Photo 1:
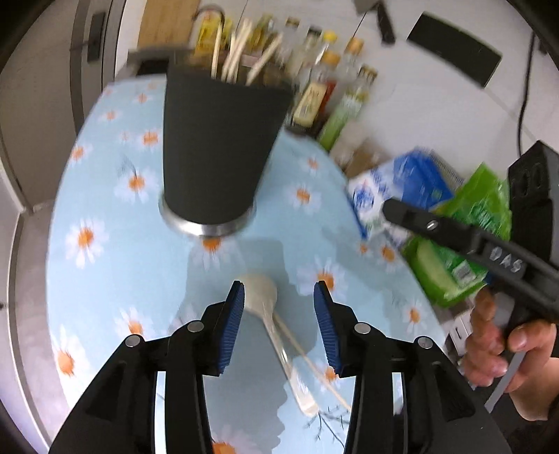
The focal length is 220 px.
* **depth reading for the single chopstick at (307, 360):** 0.181m
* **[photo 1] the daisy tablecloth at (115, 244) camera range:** 0.176m
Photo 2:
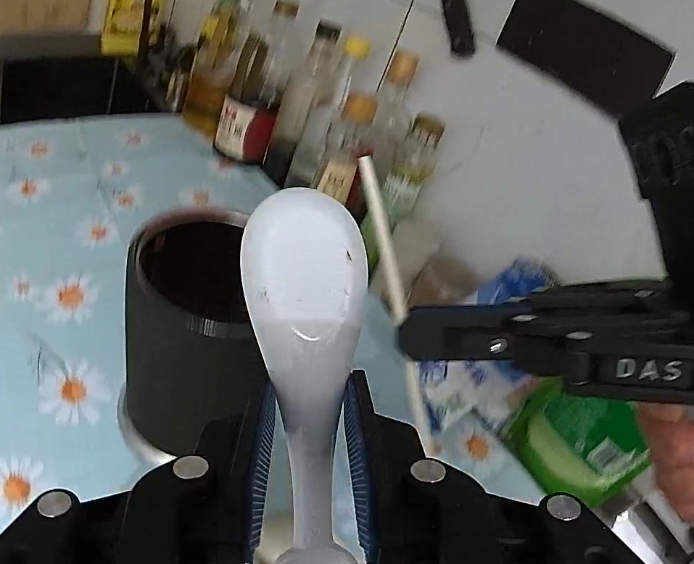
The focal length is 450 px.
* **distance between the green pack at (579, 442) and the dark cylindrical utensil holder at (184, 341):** 0.369m
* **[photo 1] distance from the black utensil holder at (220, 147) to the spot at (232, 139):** 0.010m
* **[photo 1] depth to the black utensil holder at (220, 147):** 0.144m
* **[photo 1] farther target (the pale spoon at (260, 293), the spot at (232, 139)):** the pale spoon at (260, 293)
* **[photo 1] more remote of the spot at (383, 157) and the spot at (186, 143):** the spot at (383, 157)
